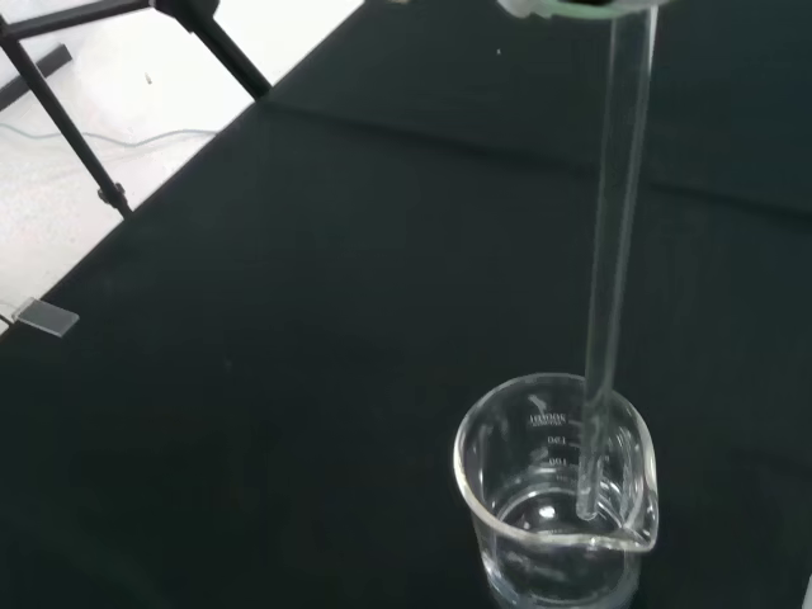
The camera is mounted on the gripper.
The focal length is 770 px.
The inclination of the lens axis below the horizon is 46 deg.
